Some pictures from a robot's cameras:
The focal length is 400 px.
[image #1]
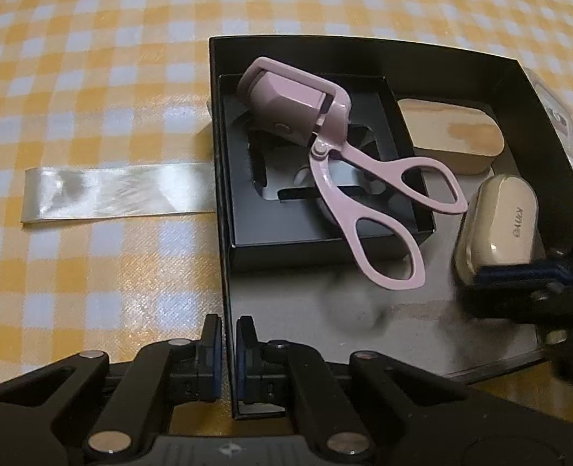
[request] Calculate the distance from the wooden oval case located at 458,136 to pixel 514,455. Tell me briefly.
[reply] Estimated: 8.9 in.
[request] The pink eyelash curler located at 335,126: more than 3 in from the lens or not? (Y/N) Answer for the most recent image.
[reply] Y
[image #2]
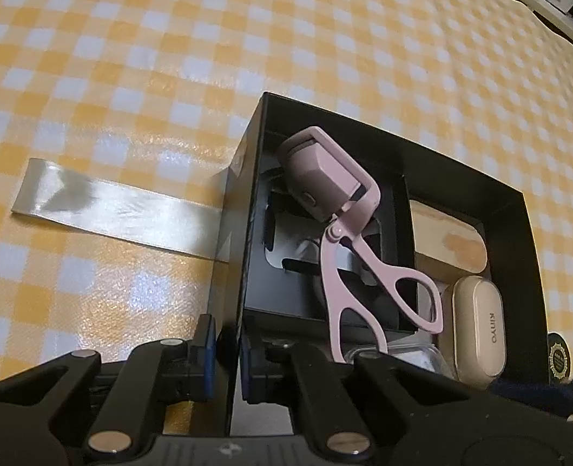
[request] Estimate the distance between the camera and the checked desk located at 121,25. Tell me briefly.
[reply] Somewhere near 9.9 in.
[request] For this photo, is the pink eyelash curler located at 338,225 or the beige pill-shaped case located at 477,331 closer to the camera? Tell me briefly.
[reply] The pink eyelash curler is nearer the lens.
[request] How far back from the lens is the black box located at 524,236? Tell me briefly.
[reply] Somewhere near 9.7 in.
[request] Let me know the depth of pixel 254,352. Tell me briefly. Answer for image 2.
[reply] Maybe 4.3 in.
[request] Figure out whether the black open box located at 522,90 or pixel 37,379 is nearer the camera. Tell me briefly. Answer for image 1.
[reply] Pixel 37,379 is nearer the lens.
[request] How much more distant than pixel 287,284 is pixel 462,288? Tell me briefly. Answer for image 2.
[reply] It's 1.9 in deeper.
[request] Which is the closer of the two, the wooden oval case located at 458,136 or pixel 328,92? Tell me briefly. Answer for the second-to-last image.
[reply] The closer one is pixel 328,92.
